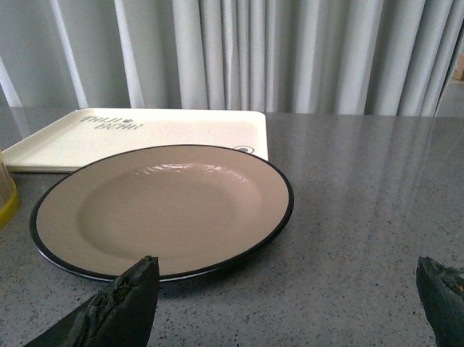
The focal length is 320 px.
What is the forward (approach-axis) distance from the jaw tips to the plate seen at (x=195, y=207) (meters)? 0.207m
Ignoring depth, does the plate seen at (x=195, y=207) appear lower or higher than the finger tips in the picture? higher
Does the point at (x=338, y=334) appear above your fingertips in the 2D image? no
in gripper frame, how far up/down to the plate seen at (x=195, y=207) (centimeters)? 10.9cm down
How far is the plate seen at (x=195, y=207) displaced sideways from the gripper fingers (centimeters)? 7.2cm left
